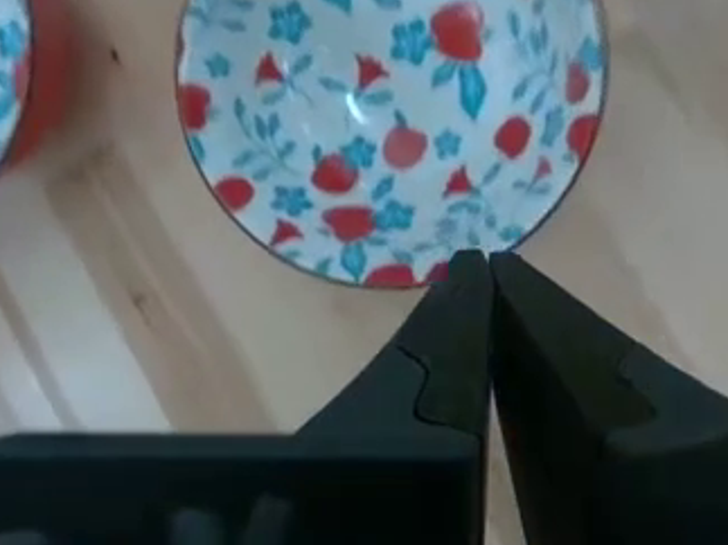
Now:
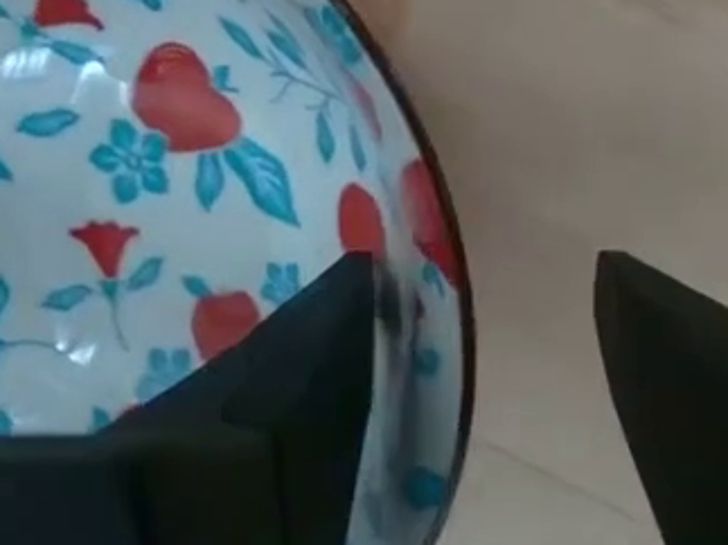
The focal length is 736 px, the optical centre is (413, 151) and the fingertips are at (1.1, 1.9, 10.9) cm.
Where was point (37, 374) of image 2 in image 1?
[299, 111]
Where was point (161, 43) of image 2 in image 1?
[469, 0]
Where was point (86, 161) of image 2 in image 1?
[390, 28]
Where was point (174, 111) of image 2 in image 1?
[450, 32]
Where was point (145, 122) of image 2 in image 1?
[431, 28]
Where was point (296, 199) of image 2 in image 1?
[482, 107]
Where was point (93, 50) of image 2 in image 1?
out of view
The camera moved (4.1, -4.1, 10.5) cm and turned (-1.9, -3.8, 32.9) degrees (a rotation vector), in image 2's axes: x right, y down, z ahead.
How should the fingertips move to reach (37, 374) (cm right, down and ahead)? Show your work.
In image 1: (299, 111)
Lens distortion: small
Without the rotation = (299, 111) rotated by (1.9, 3.8, -32.9) degrees = (336, 143)
Disparity in x = 336 - 37 = 299 px
Pixels from centre = 336 - 413 = -77 px
Depth = (focal length * move right - pixels from centre * move ahead) / disparity = (736 * 4.1 - (-77) * 10.5) / 299 = (3017.6 - (-808.5)) / 299 = 3826.1 / 299 = 12.8 cm
Right of the camera = (x - centre x) * depth / focal length = (37 - 413) * 12.8 / 736 = -6.5 cm
Down from the camera = (y - centre y) * depth / focal length = (374 - 151) * 12.8 / 736 = 3.9 cm
Offset = (right, down, depth) - fingertips = (-6.5, 3.9, 12.8) - (1.1, 1.9, 10.9) = (-7.6, 2.0, 1.9) cm
If I closed now, would that point be between the fingertips? no
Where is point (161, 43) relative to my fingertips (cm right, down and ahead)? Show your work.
In image 1: (469, 0)
Lens distortion: small
Without the rotation = (469, 0) rotated by (1.9, 3.8, -32.9) degrees = (417, -45)
Disparity in x = 417 - 161 = 256 px
Pixels from centre = 417 - 413 = 4 px
Depth = (focal length * move right - pixels from centre * move ahead) / disparity = (736 * 4.1 - 4 * 10.5) / 256 = (3017.6 - 42) / 256 = 2975.6 / 256 = 11.6 cm
Right of the camera = (x - centre x) * depth / focal length = (161 - 413) * 11.6 / 736 = -4.0 cm
Down from the camera = (y - centre y) * depth / focal length = (43 - 151) * 11.6 / 736 = -1.7 cm
Offset = (right, down, depth) - fingertips = (-4.0, -1.7, 11.6) - (1.1, 1.9, 10.9) = (-5.1, -3.6, 0.7) cm
If I closed now, would that point be between the fingertips? no
